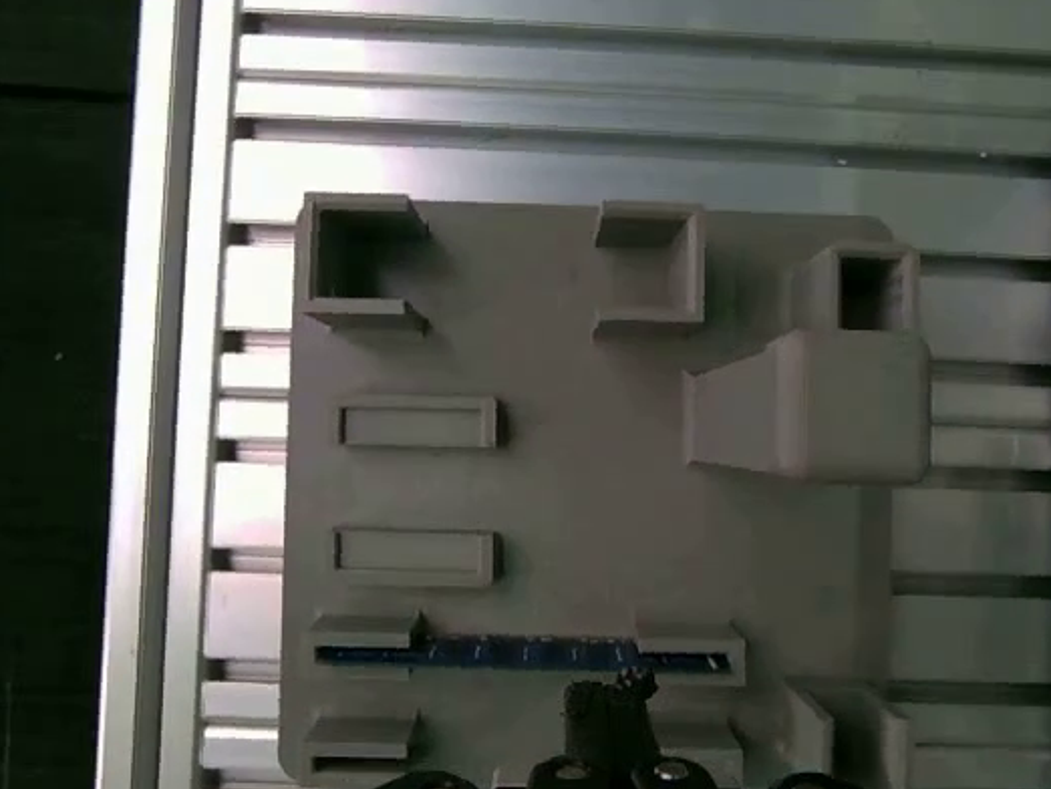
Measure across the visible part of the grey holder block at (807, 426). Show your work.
Actual size ≈ 2.8 cm
Edges: (807, 333), (807, 480)
Size in pixels = 480 - 333 = 147 px
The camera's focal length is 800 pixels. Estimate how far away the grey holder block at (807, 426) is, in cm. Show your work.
Depth = focal length × actual size / size in pixels = 800 × 2.8 / 147 = 15.2 cm
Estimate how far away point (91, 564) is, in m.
1.064
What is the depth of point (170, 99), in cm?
29.2
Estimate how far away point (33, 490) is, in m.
1.067
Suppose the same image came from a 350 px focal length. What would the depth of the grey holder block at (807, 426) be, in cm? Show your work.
Depth = focal length × actual size / size in pixels = 350 × 2.8 / 147 = 6.7 cm
